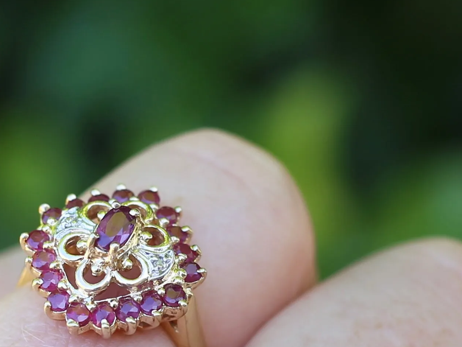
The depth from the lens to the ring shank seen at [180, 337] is 11.6 centimeters.
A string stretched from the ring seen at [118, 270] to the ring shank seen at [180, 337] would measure 0.9 centimeters.
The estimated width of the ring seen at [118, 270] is 1.9 centimeters.
